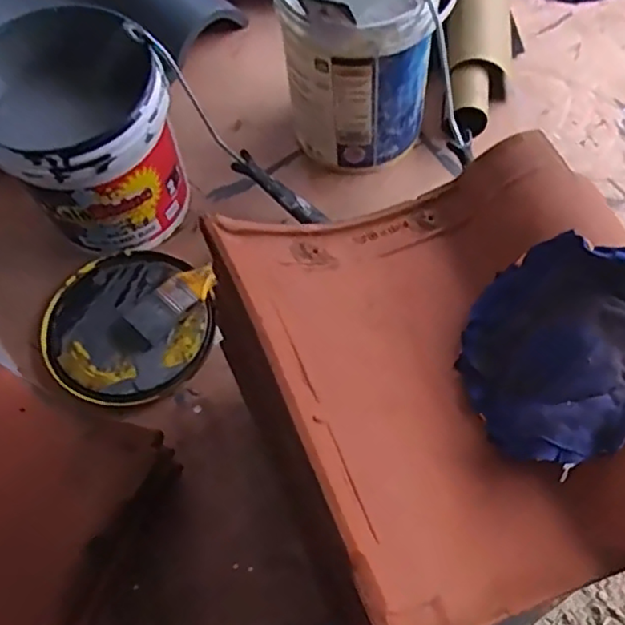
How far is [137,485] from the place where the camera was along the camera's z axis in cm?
51.6

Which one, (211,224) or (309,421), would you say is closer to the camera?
(309,421)

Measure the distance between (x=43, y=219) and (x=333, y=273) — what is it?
0.483 metres

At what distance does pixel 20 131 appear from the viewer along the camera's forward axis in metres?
0.723

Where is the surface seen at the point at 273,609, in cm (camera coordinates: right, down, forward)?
(-3.8, 29.1, 57.9)

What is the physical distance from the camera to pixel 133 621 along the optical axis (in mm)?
578

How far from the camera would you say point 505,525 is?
16.00 inches

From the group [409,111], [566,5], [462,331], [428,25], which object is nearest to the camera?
[462,331]

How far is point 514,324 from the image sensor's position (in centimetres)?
45.5

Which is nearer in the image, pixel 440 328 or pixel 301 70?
pixel 440 328

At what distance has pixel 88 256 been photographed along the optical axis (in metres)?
0.793

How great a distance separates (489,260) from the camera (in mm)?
491

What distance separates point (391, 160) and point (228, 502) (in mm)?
479

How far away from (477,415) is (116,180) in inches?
17.98

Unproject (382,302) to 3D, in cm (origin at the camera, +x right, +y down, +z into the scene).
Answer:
(5.4, -0.5, 48.7)

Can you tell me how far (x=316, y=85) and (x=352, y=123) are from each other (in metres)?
0.061

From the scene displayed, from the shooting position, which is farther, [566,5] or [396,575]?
[566,5]

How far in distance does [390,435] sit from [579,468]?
13.2cm

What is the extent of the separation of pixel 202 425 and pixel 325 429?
32.0cm

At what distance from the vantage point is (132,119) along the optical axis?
2.158 feet

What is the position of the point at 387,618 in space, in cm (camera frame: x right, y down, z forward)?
(4.4, 17.9, 34.1)

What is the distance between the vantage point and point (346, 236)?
51.8cm

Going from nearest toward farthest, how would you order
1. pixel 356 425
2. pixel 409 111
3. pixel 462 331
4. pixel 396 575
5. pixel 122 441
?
pixel 396 575 < pixel 356 425 < pixel 462 331 < pixel 122 441 < pixel 409 111
